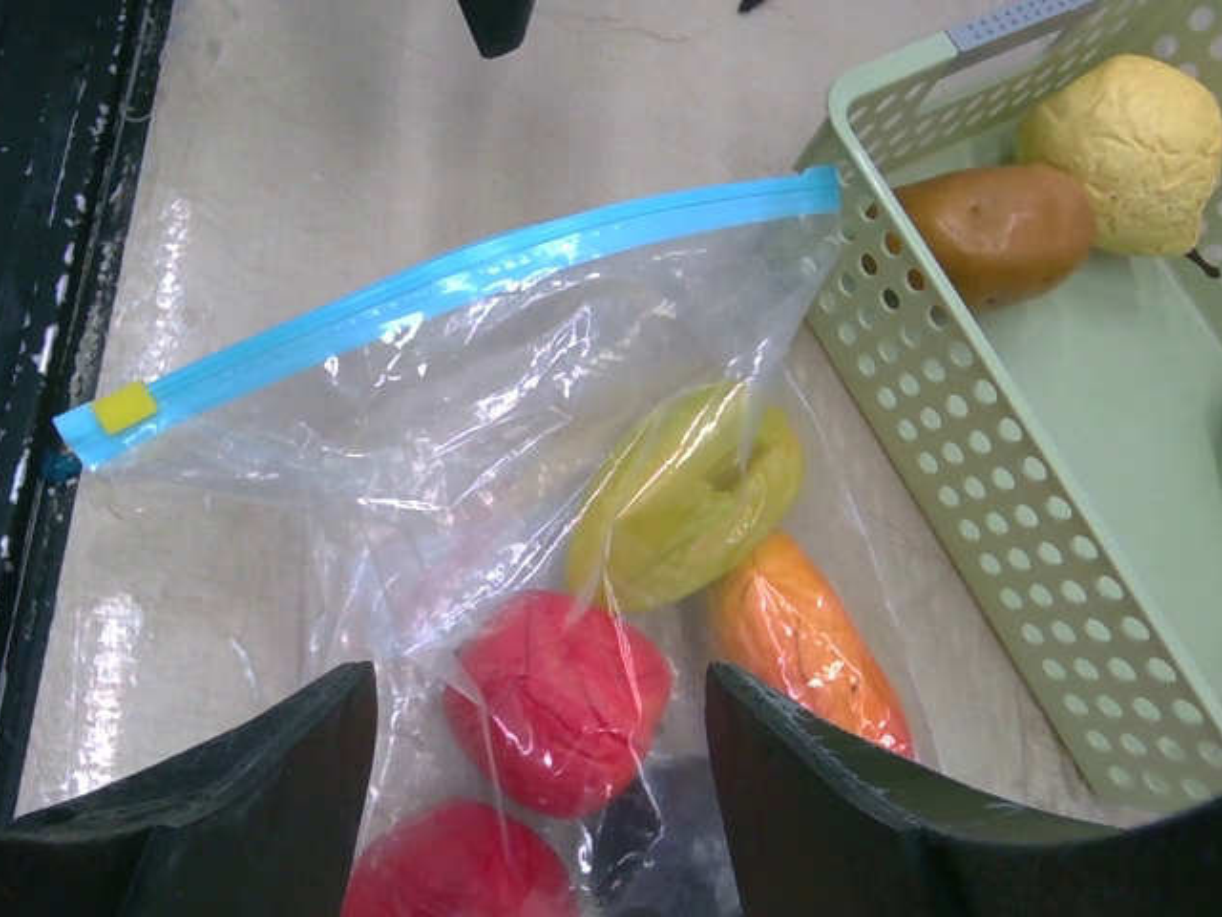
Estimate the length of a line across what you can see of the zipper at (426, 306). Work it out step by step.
Real size ≈ 25.5 cm
Edge pixels: (62, 433), (830, 166)
Apparent size = √((830 - 62)² + (433 - 166)²) = 813 px
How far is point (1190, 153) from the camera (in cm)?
32.2
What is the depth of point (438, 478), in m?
0.240
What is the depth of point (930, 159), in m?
0.379
